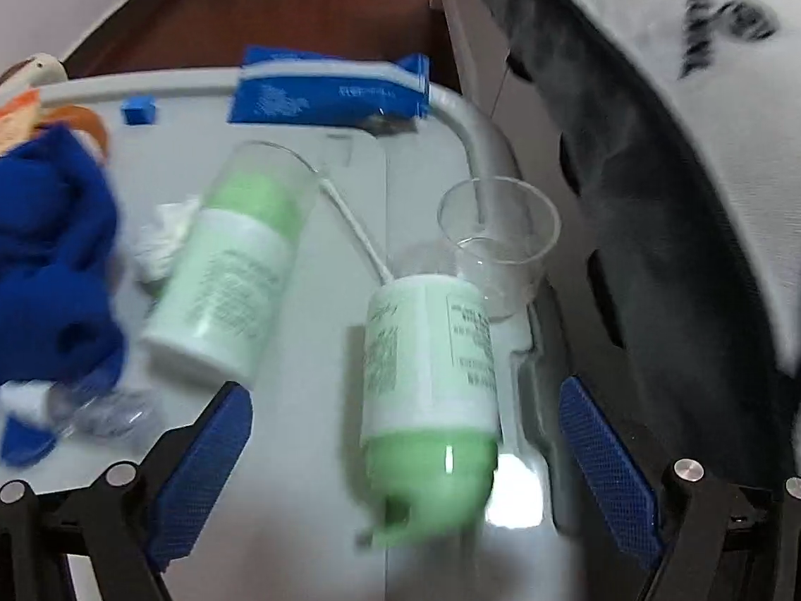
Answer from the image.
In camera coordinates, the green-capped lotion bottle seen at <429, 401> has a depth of 12 centimetres.
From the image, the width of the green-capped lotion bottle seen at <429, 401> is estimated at 4 centimetres.
